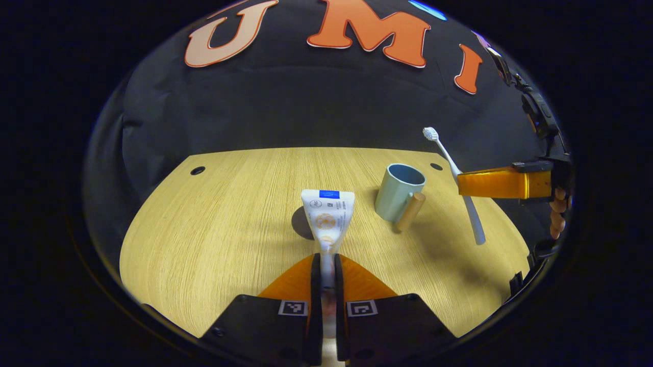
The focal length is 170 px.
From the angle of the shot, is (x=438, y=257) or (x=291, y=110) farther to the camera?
(x=291, y=110)

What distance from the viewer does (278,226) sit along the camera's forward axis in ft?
1.055

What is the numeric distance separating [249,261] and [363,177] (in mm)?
408

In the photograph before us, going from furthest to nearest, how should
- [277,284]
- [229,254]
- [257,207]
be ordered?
[257,207]
[229,254]
[277,284]

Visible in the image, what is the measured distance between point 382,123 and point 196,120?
74.8cm

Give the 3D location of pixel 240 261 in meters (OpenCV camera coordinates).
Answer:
(-0.157, 0.153, 0.240)

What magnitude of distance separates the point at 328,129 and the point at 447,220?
544 mm

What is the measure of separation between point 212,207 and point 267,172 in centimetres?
21.1

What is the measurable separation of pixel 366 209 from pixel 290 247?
20.7 centimetres

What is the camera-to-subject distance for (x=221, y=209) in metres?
0.337

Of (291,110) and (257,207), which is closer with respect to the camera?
(257,207)

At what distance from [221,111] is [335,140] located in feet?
1.551

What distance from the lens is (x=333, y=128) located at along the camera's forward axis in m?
0.592

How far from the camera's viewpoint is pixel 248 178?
1.481ft

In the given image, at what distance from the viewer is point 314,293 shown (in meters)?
0.076

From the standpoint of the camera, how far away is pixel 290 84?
417 mm

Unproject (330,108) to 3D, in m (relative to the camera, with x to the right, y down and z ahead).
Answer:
(0.015, -0.317, 0.516)

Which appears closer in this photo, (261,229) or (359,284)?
(359,284)

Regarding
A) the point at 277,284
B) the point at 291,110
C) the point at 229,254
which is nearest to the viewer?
the point at 277,284

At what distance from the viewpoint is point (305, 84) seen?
425 mm

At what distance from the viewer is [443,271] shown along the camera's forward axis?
0.231 m

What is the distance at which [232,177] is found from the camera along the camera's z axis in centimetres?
44.8

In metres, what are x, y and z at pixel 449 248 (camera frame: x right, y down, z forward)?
(0.291, 0.166, 0.280)
